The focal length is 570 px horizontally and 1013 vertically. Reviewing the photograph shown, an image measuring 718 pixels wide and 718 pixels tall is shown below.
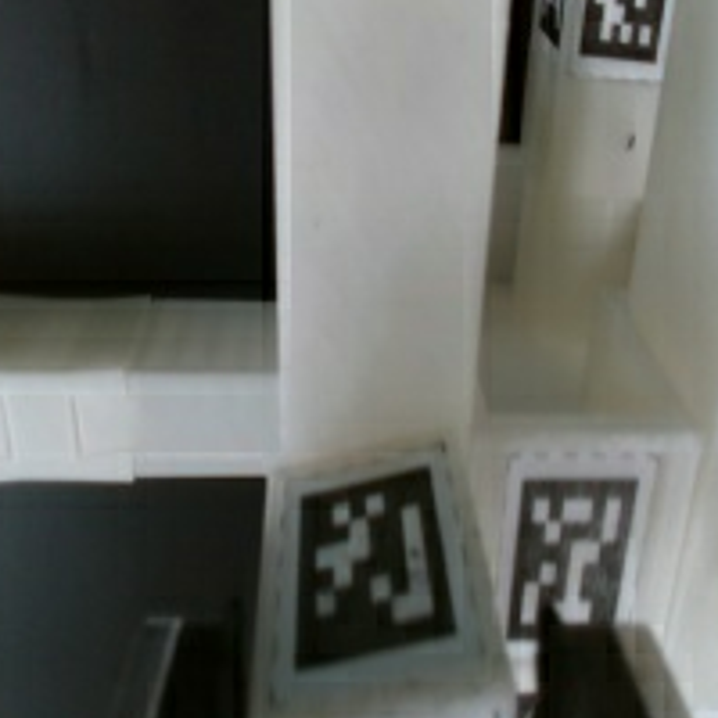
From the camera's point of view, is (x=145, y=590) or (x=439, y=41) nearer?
(x=439, y=41)

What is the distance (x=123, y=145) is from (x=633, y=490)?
15.0 centimetres

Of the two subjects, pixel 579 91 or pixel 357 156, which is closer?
pixel 357 156

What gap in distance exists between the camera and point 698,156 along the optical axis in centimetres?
9.5

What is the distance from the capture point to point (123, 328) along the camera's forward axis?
17.6 cm

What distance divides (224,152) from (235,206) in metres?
0.010

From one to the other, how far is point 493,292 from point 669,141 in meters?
0.084

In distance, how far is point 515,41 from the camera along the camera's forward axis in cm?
17.3

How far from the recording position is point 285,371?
0.085m

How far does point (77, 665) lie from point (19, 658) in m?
0.022

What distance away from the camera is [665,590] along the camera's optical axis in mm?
101

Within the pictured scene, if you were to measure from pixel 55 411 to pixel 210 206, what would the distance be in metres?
0.056

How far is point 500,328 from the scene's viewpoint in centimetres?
17.7

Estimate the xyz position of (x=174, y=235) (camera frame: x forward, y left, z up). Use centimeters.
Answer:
(18.2, 5.9, 2.2)

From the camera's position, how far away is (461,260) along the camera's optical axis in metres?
0.082

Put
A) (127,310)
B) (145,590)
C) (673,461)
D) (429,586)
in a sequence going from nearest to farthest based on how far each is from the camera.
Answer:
(429,586)
(673,461)
(127,310)
(145,590)

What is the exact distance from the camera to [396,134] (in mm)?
77

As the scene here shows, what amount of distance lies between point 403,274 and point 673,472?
0.165 ft

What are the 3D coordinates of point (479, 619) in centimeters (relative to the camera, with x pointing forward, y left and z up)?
(6.8, -1.4, -1.7)

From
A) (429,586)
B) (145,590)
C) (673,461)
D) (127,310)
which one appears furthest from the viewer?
(145,590)

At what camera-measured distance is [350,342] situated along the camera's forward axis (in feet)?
0.276

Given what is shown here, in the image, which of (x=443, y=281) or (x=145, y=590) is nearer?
(x=443, y=281)

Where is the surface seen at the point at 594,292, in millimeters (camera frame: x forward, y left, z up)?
(169, -70, 11)
